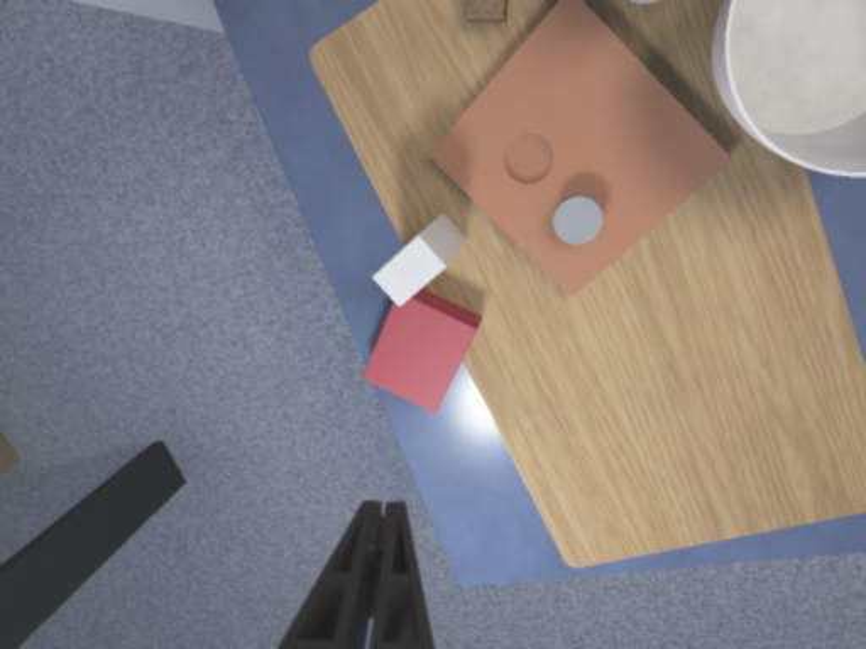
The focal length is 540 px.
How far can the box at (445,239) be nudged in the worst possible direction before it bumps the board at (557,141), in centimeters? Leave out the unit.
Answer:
2.7
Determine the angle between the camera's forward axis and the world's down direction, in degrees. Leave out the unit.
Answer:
25
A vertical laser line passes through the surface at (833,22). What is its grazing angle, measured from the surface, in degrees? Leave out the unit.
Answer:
90
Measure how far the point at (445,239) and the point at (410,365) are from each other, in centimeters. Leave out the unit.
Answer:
12.1
